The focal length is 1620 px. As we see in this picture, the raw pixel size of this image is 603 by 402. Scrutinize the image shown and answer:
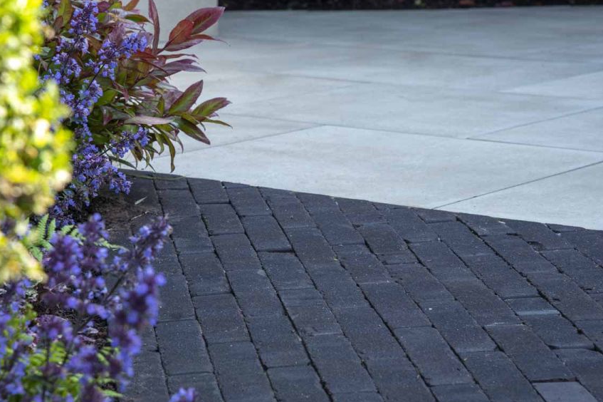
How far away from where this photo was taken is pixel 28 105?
10.3 ft

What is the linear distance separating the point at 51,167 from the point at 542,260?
4.20 metres

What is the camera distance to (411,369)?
5.37 m

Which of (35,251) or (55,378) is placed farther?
(35,251)

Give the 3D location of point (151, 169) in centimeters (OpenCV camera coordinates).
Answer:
(-82, -17, 891)

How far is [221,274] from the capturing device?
674cm

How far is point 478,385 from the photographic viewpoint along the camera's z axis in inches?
204

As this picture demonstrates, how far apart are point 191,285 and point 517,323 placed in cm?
137

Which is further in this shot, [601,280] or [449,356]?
[601,280]

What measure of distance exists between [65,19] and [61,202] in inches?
33.3

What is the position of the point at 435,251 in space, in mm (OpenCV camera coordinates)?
(597, 227, 7211)

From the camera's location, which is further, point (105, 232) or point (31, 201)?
point (105, 232)

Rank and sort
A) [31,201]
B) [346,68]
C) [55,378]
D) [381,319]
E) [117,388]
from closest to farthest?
[31,201] → [55,378] → [117,388] → [381,319] → [346,68]

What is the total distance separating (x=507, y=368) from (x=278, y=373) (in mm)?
763

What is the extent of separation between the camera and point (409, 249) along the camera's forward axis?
7276mm

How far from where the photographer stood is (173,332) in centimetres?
580

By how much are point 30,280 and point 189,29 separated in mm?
2330

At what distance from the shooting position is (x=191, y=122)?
8.07 metres

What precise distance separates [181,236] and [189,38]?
1052mm

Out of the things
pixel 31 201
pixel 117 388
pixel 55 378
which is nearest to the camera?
pixel 31 201

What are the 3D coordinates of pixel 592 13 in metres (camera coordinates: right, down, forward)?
(4.17, -2.69, 23.18)

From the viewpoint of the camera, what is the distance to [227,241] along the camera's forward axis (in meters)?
7.40

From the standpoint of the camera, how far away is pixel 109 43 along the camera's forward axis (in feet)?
24.1
